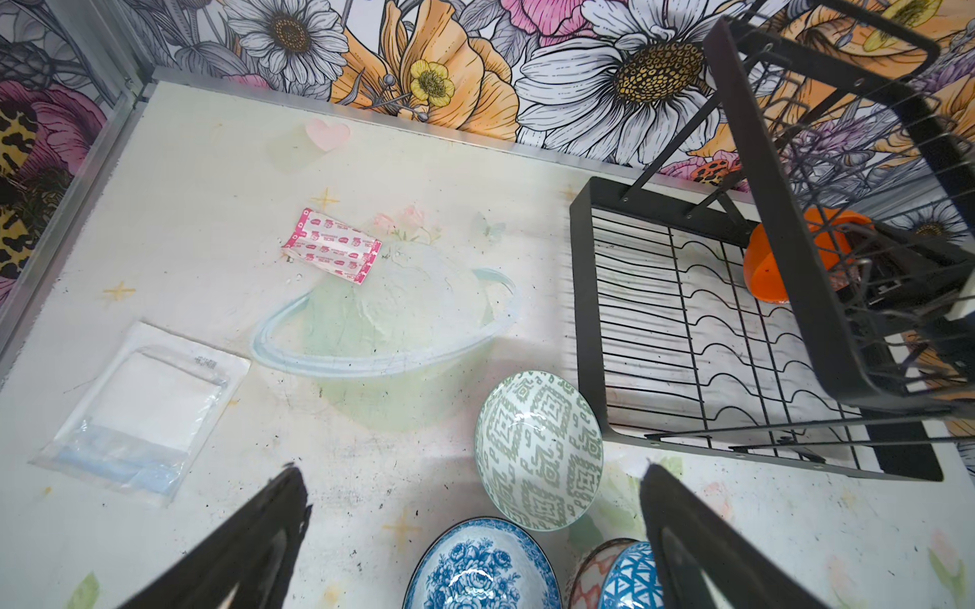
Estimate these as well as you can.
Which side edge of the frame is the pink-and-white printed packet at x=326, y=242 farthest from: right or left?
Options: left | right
right
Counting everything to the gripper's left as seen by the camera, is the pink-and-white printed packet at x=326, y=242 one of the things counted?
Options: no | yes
yes
